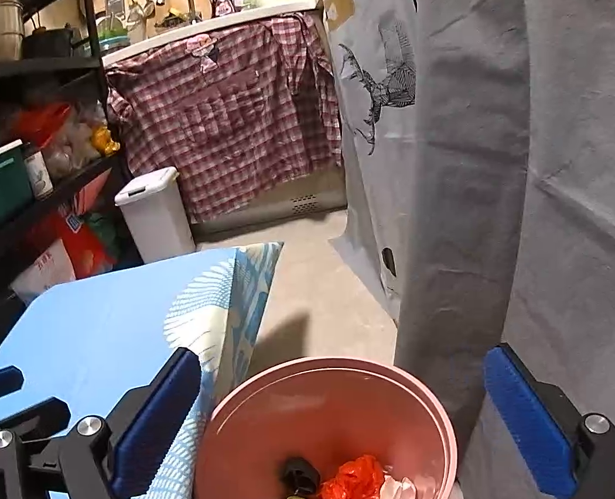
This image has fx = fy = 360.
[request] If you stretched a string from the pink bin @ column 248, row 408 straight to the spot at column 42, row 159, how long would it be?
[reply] 835 mm
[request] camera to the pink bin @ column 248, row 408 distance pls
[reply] 375 mm
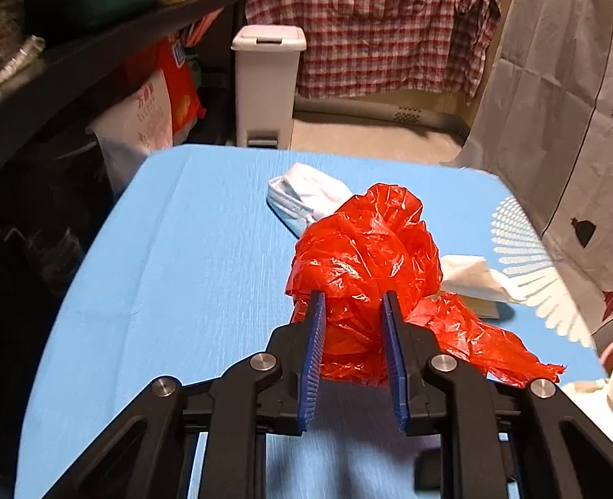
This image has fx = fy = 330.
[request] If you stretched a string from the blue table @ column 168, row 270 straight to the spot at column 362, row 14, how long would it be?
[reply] 947 mm
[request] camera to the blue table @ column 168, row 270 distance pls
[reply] 251 mm
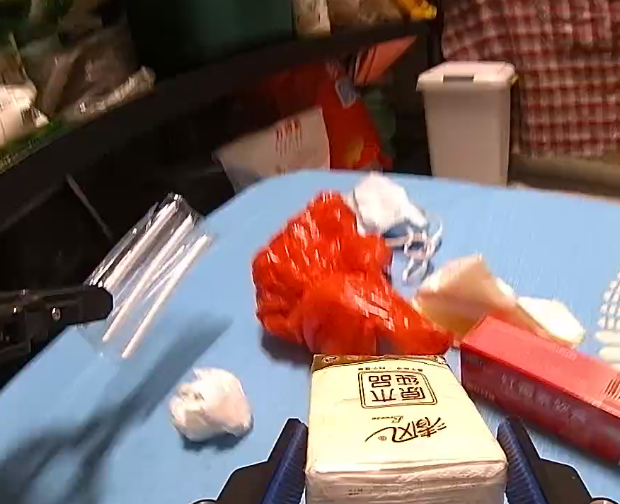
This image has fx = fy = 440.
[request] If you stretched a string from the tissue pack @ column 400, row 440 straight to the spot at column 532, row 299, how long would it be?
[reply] 183 mm
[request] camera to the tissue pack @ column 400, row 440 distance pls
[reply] 102 mm
